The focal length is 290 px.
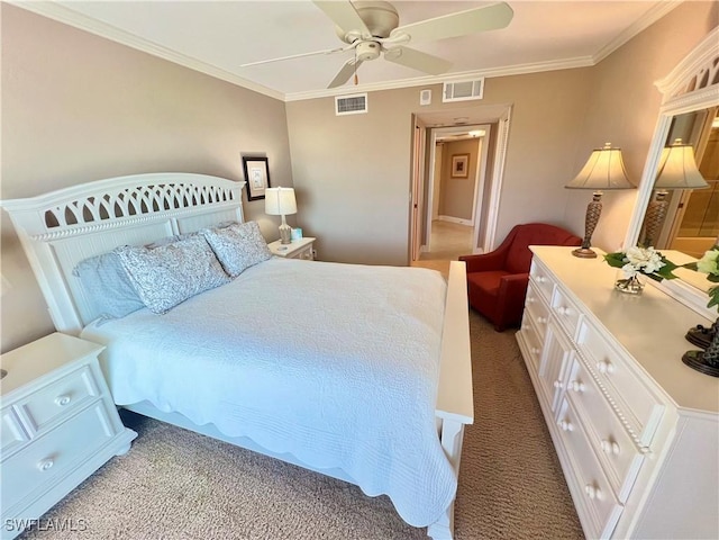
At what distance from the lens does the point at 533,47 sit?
2400mm

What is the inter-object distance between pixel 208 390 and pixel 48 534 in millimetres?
934

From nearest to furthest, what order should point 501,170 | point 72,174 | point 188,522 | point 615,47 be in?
point 188,522 → point 72,174 → point 615,47 → point 501,170

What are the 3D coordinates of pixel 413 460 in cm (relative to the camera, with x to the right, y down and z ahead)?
(20, 71, 107)

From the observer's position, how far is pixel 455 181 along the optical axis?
7758mm

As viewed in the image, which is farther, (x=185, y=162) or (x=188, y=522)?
(x=185, y=162)

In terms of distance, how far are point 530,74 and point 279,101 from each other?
9.12 feet

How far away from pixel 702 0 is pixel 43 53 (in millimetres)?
3550

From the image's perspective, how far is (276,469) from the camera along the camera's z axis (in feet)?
5.15

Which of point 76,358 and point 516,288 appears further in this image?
point 516,288

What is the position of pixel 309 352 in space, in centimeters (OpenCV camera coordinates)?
(-23, 37, 130)

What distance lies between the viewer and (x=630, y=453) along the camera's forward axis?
100 centimetres

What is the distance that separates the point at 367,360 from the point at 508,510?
1.00m

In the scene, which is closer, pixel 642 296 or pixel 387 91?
pixel 642 296

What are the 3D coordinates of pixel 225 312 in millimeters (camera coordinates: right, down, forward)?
(-783, 246, 1682)

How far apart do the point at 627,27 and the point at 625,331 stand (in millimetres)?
2312

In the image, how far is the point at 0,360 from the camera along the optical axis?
143 centimetres

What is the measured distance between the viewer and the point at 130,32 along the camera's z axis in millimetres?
1939

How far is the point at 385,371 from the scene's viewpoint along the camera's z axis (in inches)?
46.8

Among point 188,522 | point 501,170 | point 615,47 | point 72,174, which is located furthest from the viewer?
point 501,170

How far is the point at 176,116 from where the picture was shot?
2.35 m

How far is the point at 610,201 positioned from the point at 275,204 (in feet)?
9.85

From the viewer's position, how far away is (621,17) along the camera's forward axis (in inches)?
75.2
